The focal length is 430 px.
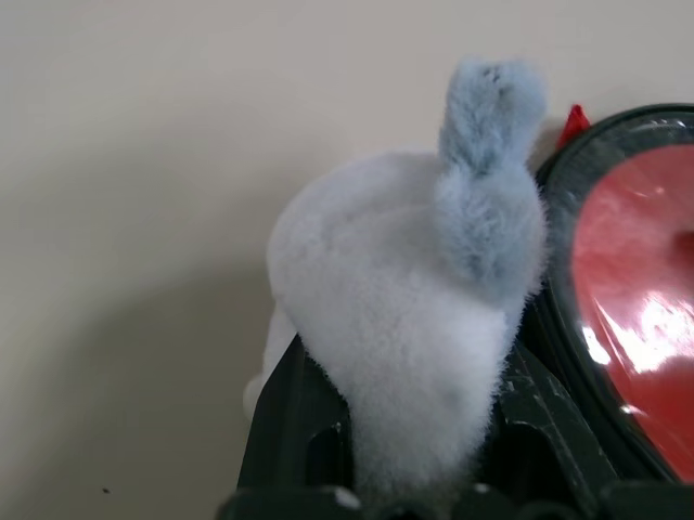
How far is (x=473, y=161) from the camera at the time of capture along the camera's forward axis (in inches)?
2.34

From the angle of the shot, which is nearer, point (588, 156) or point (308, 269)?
point (308, 269)

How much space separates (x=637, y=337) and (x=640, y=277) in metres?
0.022

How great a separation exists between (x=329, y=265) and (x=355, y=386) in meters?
0.019

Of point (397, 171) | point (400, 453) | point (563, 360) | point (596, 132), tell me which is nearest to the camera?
point (400, 453)

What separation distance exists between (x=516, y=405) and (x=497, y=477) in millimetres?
11

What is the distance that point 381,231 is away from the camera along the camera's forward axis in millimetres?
68

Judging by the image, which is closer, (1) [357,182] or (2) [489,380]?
(2) [489,380]

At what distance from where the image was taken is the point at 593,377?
12.4 cm

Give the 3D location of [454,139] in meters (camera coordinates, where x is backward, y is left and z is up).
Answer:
(-0.060, -0.015, 0.017)

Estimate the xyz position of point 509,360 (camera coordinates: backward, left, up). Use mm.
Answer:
(-71, -26, -16)

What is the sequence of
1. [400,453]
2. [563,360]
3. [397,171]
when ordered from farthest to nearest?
1. [563,360]
2. [397,171]
3. [400,453]

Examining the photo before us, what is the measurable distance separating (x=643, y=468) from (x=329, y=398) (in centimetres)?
10.3

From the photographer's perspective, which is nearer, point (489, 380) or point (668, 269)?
point (489, 380)

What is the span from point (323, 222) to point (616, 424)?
103mm

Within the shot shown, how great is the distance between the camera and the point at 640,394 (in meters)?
0.135

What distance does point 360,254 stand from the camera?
0.217 ft

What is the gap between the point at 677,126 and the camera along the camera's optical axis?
16.8 centimetres

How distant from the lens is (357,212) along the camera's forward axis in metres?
0.075

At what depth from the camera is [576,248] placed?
145mm

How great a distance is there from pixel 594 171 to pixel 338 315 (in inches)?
5.43

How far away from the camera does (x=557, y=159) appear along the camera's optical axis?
156mm

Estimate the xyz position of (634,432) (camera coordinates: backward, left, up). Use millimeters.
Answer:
(-118, -79, -47)
